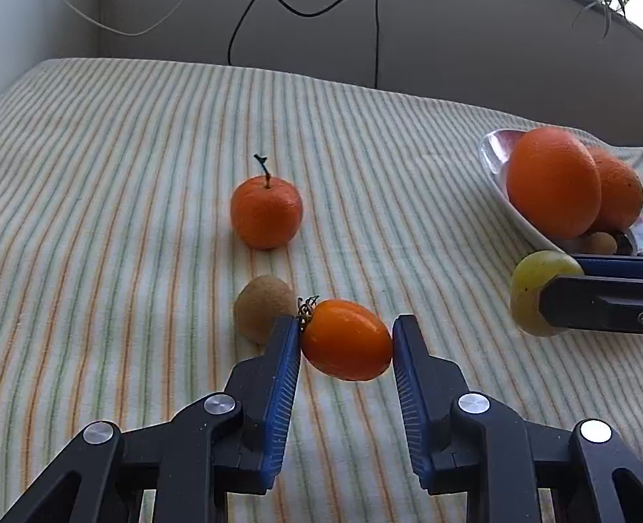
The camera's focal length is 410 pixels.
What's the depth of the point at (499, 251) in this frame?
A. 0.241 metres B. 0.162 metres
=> A.
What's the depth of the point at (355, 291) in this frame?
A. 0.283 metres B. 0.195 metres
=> B.
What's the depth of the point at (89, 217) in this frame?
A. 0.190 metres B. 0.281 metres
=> A.
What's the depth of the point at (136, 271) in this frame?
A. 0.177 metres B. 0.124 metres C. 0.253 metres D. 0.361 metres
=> A.
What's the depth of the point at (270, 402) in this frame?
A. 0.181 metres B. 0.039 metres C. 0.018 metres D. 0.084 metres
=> D.
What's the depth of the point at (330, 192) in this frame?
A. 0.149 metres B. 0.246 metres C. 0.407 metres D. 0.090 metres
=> B.
